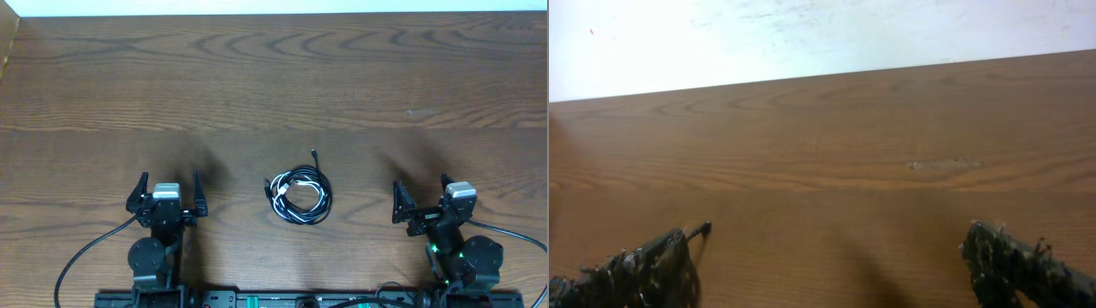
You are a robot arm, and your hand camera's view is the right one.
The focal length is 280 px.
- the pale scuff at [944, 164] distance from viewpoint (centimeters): 33
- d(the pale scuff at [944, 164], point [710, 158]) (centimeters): 33
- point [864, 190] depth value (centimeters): 32
